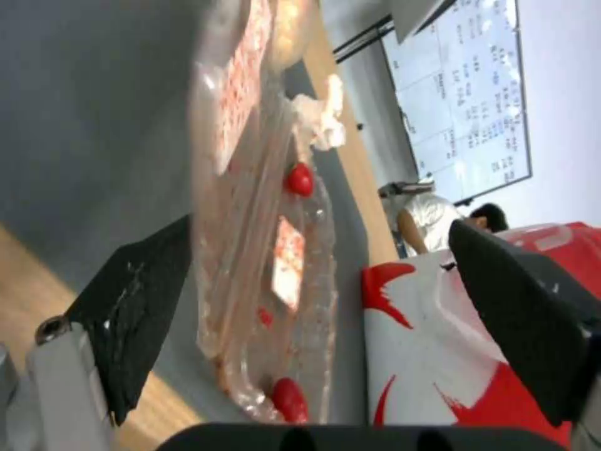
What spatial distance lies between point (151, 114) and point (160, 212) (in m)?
0.04

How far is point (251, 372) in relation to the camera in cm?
17.2

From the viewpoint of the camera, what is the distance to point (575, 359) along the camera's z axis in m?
0.07

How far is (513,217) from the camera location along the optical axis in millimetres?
3002

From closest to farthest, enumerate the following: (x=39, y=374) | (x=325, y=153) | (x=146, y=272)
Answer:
(x=39, y=374)
(x=146, y=272)
(x=325, y=153)

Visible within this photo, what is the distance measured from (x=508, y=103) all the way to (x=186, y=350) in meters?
3.11

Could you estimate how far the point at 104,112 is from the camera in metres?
0.14

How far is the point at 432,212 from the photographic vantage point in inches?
82.42

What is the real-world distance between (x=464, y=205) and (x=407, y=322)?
3.06 m

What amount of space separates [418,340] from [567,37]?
2.86 meters

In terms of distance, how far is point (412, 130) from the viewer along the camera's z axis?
300.1 centimetres

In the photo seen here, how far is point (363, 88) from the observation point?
3014 mm

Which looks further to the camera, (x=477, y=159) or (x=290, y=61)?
(x=477, y=159)

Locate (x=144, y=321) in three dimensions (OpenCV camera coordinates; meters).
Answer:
(-0.043, 0.020, 0.083)

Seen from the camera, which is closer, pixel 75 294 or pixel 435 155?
pixel 75 294

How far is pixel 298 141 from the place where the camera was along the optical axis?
329 millimetres

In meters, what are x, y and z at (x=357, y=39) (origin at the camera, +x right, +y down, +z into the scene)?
(0.470, -1.137, 2.446)

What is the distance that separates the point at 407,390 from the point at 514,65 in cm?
282.5

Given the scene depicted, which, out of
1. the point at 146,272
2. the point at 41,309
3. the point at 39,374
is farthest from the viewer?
the point at 41,309

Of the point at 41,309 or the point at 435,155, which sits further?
the point at 435,155

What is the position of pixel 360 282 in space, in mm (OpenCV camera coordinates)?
(94, 64, 470)

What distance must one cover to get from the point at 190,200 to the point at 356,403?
26.3 centimetres

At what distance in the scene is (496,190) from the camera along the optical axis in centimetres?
292.0
